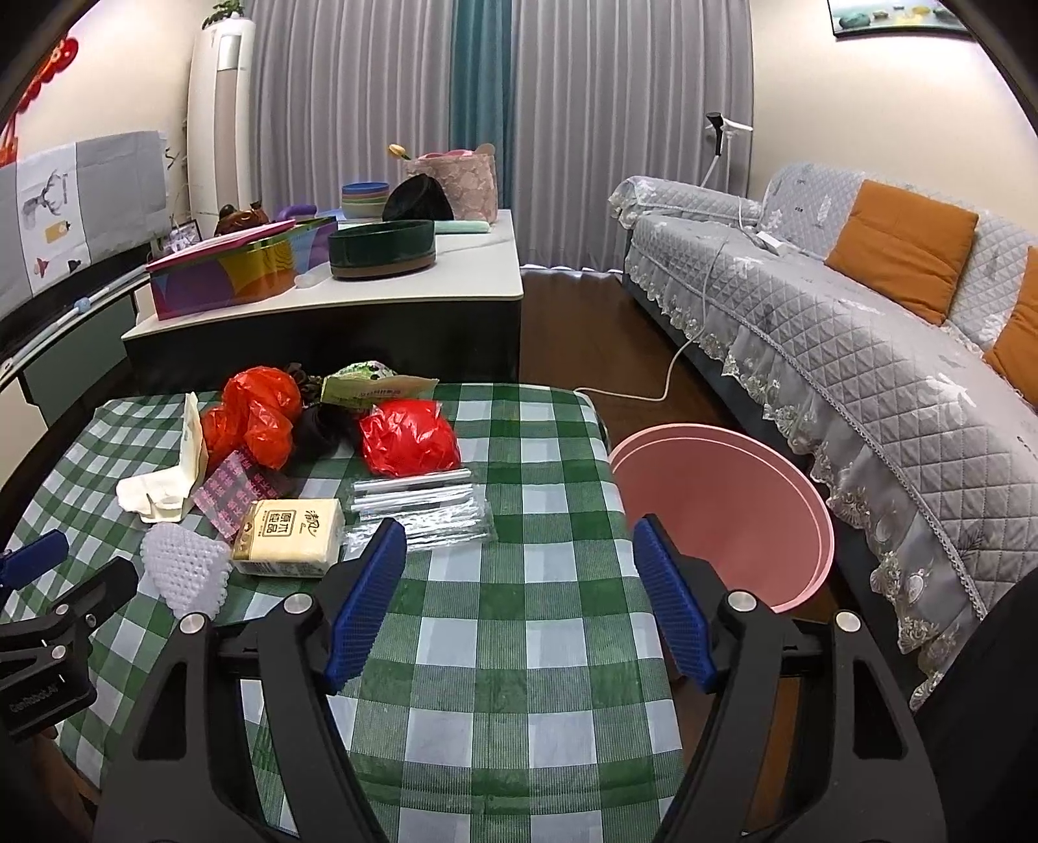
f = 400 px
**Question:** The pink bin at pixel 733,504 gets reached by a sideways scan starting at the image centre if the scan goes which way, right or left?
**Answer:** Right.

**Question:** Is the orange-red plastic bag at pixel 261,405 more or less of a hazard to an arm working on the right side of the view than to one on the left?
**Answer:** Less.

